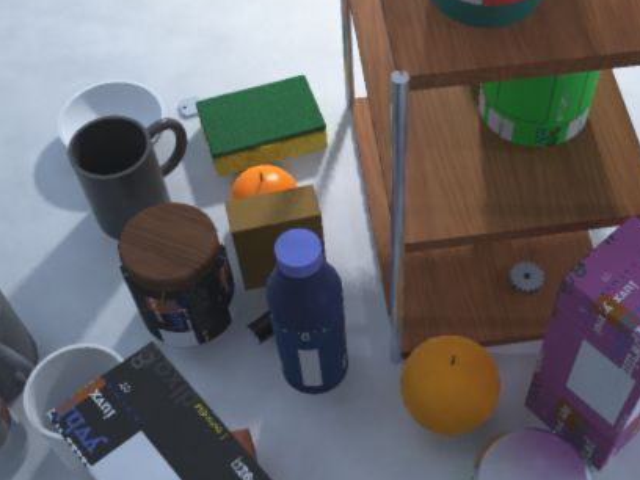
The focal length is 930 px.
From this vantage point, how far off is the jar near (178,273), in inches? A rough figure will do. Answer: It's about 27 inches away.
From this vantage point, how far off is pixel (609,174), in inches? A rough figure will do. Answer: It's about 25 inches away.
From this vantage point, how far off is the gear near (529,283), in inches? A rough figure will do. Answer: It's about 29 inches away.
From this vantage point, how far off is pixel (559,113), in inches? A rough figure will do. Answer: It's about 24 inches away.
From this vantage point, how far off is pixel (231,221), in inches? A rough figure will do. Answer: It's about 28 inches away.
